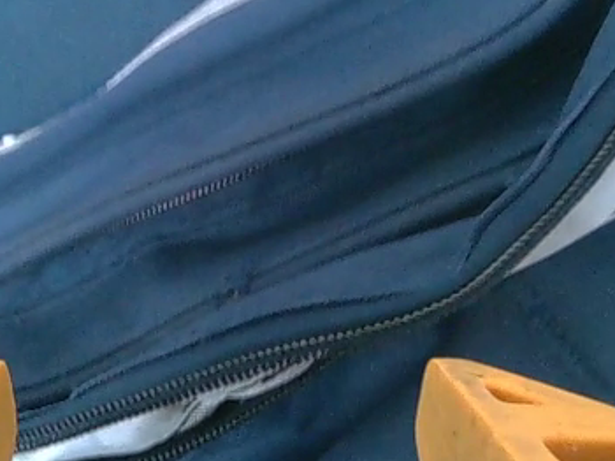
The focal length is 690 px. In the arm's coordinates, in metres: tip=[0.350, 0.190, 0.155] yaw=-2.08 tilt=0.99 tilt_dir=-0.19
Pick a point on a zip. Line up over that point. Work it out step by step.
Zip: at (327, 345)
Where the gripper would land: (318, 415)
Gap right in the picture ~ 0.005 m
Gap up in the picture ~ 0.012 m
Picture right, in the arm's axes = (cos(yaw), sin(yaw)) = (cos(-2.08), sin(-2.08)) = (-0.487, -0.873)
Picture up, in the arm's axes = (-sin(yaw), cos(yaw)) = (0.873, -0.487)
Move = gap right * picture right + gap up * picture up = 0.005 * (-0.487, -0.873) + 0.012 * (0.873, -0.487) = (0.008, -0.010) m
Goal = tip + move = (0.350, 0.190) + (0.008, -0.010) = (0.358, 0.180) m
Length of the move = sqrt(0.008**2 + (-0.010)**2) = 0.013 m
Lined up already (within 0.02 m)? 0.013 < 0.02, so yes
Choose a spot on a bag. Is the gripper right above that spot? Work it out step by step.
Bag: at (241, 43)
Where the gripper would land: (318, 415)
Gap right in the picture ~ -0.015 m
Gap up in the picture ~ 0.088 m
Picture right, in the arm's axes = (cos(yaw), sin(yaw)) = (cos(-2.08), sin(-2.08)) = (-0.487, -0.873)
Picture up, in the arm's axes = (-sin(yaw), cos(yaw)) = (0.873, -0.487)
Move = gap right * picture right + gap up * picture up = -0.015 * (-0.487, -0.873) + 0.088 * (0.873, -0.487) = (0.084, -0.030) m
Goal = tip + move = (0.350, 0.190) + (0.084, -0.030) = (0.434, 0.160) m
Length of the move = sqrt(0.084**2 + (-0.030)**2) = 0.089 m
Lined up (within 0.02 m)? 0.089 >= 0.02, so no
